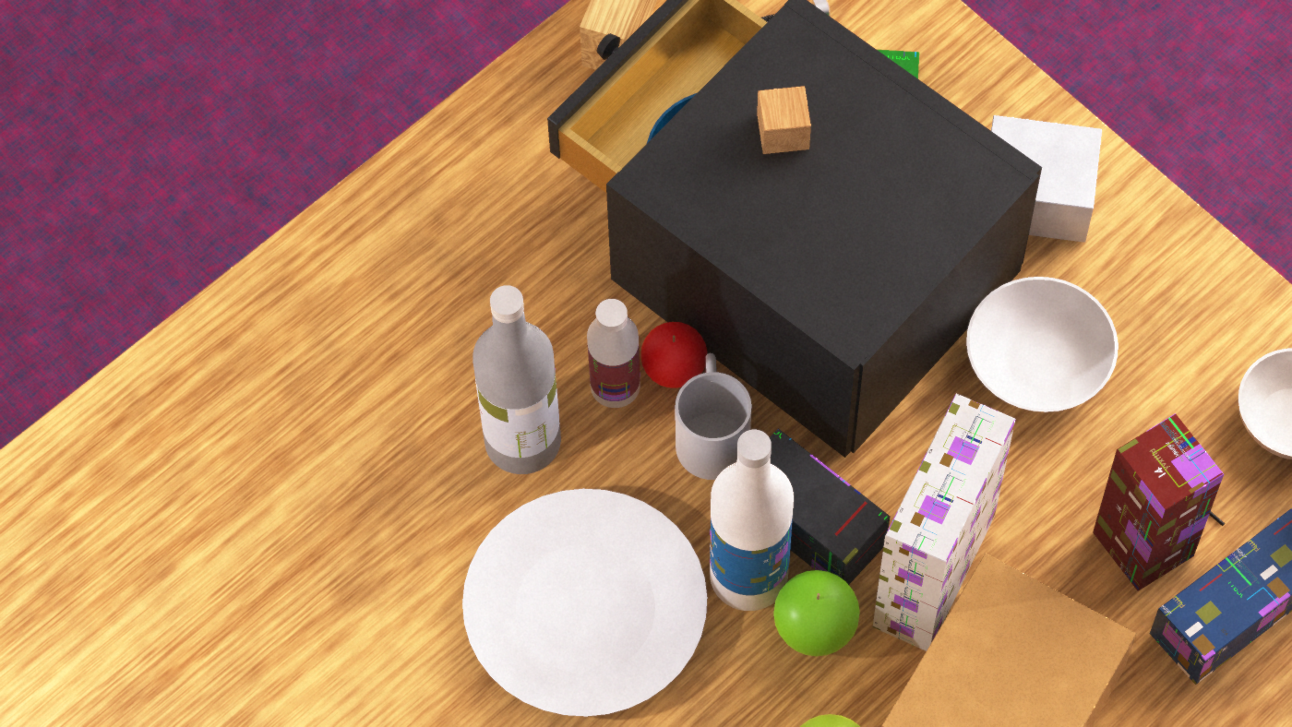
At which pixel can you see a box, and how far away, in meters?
(942,521), 2.839 meters

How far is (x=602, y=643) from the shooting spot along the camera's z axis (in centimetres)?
302.9

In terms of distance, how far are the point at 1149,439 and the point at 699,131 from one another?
0.53 metres

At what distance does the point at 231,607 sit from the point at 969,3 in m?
1.80

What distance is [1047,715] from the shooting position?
2.89 meters

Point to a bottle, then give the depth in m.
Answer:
[516,387], 2.942 m

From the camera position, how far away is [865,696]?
3.01 m

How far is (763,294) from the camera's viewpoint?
2976 mm

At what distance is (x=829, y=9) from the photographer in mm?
3321

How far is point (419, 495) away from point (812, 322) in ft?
1.44

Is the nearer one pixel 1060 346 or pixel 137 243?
pixel 1060 346

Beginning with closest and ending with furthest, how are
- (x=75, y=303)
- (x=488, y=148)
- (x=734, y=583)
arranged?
(x=734, y=583)
(x=488, y=148)
(x=75, y=303)

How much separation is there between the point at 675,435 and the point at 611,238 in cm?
20.7

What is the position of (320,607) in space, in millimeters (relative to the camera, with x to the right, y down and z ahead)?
(-315, 236, 3053)

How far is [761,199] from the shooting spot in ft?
9.91

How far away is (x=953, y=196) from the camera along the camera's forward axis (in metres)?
3.02

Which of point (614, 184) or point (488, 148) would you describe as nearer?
point (614, 184)

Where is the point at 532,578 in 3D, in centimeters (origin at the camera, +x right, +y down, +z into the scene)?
(-11.0, 20.8, 306.0)

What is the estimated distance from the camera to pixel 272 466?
3.12 meters
